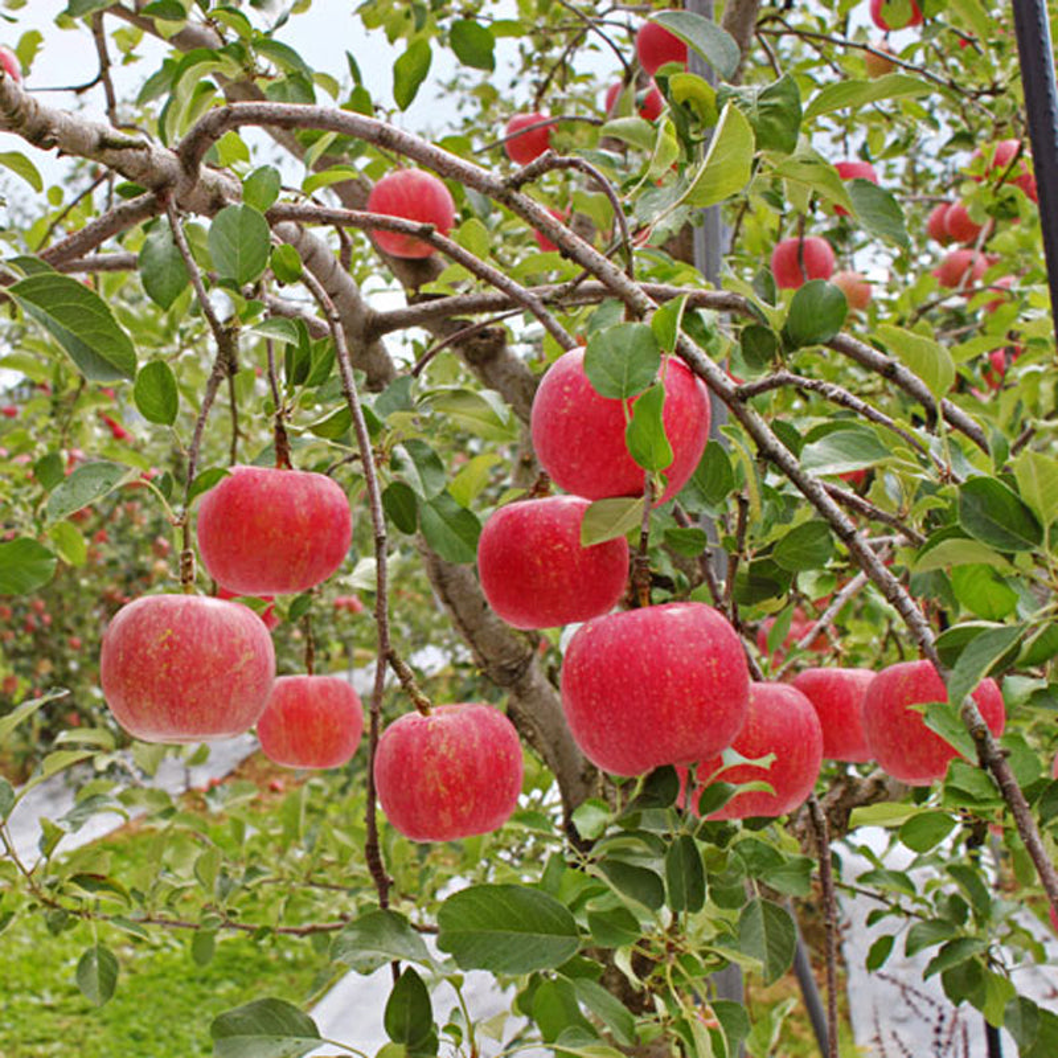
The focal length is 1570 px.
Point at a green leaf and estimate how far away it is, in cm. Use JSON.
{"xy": [507, 929], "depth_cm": 73.9}
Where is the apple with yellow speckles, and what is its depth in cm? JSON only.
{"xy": [185, 668], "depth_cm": 81.2}
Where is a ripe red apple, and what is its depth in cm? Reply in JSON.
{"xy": [655, 687], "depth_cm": 74.8}
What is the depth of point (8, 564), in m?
0.728
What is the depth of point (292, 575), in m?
0.869
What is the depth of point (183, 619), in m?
0.820
